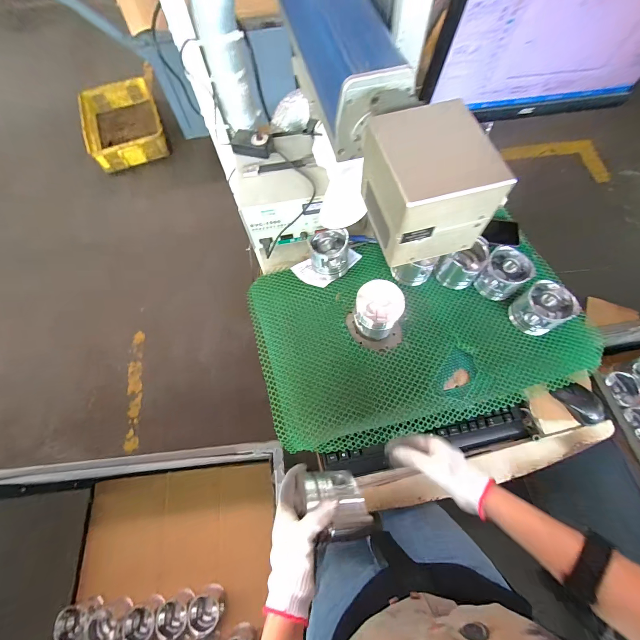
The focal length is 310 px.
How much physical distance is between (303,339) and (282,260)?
232 mm

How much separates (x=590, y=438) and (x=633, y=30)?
71.3cm

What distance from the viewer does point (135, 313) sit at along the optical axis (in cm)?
161.8

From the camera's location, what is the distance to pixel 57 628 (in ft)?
2.806

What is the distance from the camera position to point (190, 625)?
850 mm

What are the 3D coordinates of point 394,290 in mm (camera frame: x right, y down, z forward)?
(140, -54, 573)

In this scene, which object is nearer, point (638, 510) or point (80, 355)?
point (638, 510)

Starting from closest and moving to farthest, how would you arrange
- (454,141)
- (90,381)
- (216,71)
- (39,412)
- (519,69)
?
(454,141), (519,69), (216,71), (39,412), (90,381)

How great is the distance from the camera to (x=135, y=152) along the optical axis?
1787 millimetres

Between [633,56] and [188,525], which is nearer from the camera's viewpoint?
[633,56]

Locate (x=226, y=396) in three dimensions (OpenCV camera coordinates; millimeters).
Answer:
(-406, 330, 1323)

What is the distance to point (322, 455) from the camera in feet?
2.076

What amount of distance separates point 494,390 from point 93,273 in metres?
1.829

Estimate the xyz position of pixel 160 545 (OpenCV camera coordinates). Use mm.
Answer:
(-518, 733, 991)

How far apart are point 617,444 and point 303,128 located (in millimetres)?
987

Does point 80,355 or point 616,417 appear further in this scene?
point 80,355

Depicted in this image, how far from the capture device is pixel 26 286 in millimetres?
1470

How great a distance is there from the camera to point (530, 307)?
60.5cm

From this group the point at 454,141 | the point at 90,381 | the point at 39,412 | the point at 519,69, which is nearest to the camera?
the point at 454,141

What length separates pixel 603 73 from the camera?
52.9 centimetres

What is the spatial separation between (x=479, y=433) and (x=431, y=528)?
21.1cm

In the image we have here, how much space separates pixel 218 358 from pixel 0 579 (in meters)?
0.891

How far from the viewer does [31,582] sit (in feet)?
3.058
